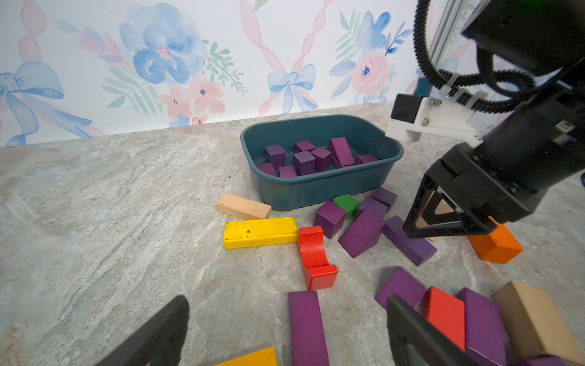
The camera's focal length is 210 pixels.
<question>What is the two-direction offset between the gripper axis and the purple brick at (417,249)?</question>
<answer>15.1 centimetres to the right, 8.3 centimetres down.</answer>
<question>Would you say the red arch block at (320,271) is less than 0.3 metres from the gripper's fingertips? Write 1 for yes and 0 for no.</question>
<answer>1</answer>
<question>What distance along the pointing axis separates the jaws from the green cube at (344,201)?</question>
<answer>19.2 centimetres.</answer>
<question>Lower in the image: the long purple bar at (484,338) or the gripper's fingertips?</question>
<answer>The long purple bar at (484,338).</answer>
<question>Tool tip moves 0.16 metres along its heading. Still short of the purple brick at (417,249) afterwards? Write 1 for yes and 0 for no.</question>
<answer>0</answer>
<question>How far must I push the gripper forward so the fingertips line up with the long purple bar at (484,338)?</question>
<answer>4.0 centimetres.</answer>
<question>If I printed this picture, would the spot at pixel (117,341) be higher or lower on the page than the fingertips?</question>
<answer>Lower.</answer>
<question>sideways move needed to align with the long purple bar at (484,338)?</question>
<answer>17.1 centimetres to the right.</answer>
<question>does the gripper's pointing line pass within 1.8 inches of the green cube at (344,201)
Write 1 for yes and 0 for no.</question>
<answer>0</answer>
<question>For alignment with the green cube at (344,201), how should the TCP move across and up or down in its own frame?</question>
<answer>8.1 centimetres to the right, 6.5 centimetres down.</answer>
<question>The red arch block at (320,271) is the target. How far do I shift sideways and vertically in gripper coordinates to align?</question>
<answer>3.1 centimetres to the right, 7.5 centimetres down.</answer>
